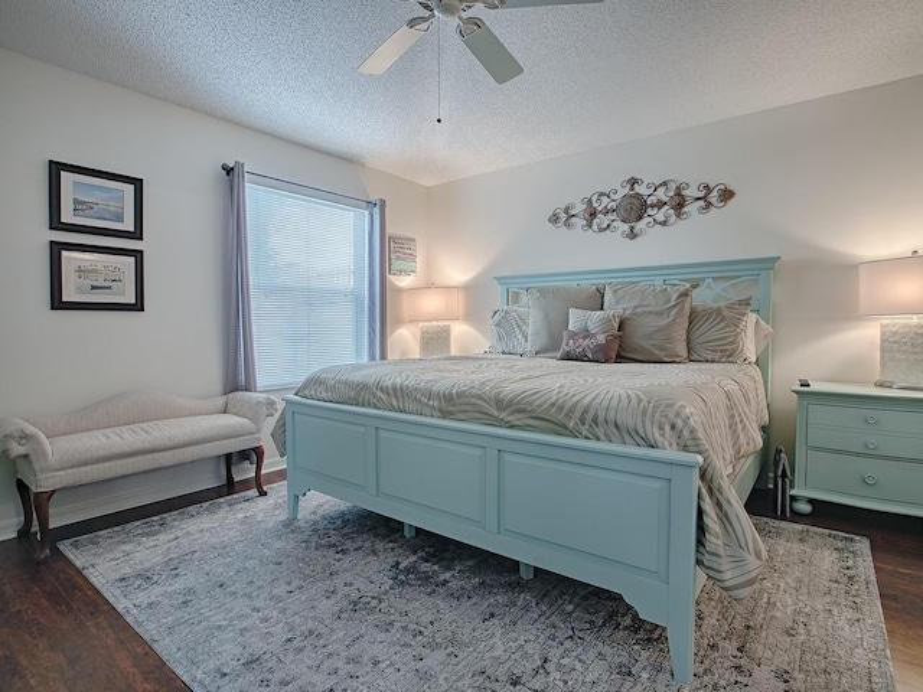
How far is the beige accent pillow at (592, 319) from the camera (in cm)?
323.2
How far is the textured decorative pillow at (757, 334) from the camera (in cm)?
315.6
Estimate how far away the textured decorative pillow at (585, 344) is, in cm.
305.9
